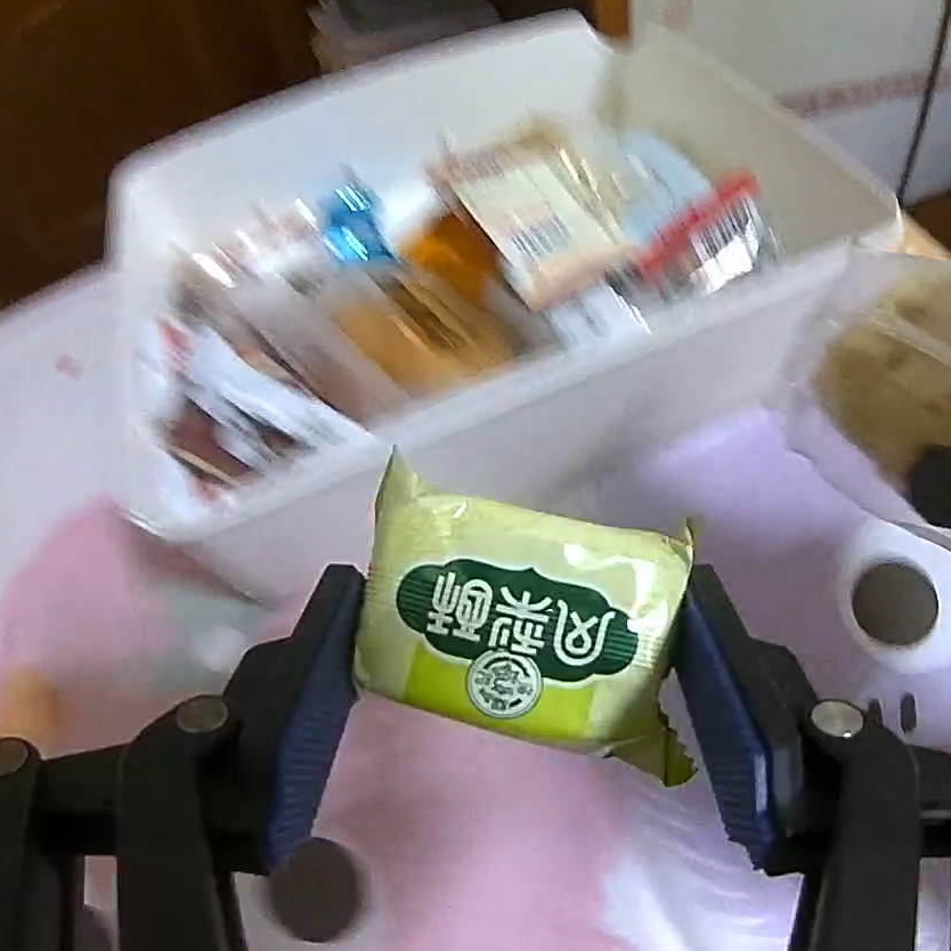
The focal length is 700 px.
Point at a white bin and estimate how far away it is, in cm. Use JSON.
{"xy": [535, 428], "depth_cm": 23.4}
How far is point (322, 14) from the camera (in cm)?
109.0
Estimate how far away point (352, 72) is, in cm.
98.9
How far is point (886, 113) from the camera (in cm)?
114.0
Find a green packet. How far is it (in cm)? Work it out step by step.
Location: (503, 618)
Edge pixels: (368, 575), (668, 655)
Span in the image = sqrt((668 - 368)**2 + (655 - 575)**2) = 310 px
Physical span ~ 4.7 cm
Distance = focal length * physical span / span in the image = 700 * 4.7 / 310 = 10.6 cm
